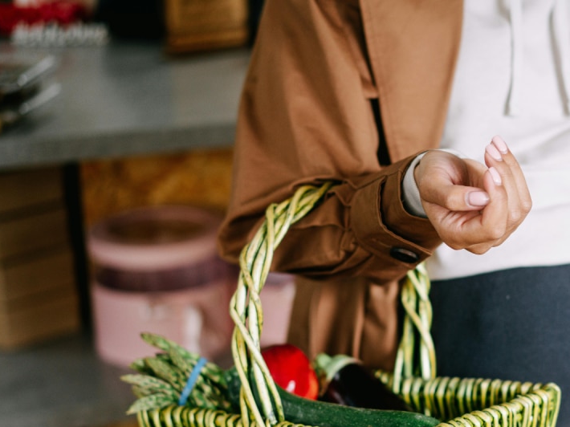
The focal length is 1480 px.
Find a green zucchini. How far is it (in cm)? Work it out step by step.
Location: (345, 416)
Opposite edges: (228, 393), (437, 424)
Size in the image = √((437 - 228)² + (424 - 393)²) = 211 px
Actual size ≈ 18.8 cm
Distance = focal length × actual size / size in the image = 1480 × 18.8 / 211 = 131.9 cm
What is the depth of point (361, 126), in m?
1.42
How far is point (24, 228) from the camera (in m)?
1.96
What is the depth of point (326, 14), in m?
1.41
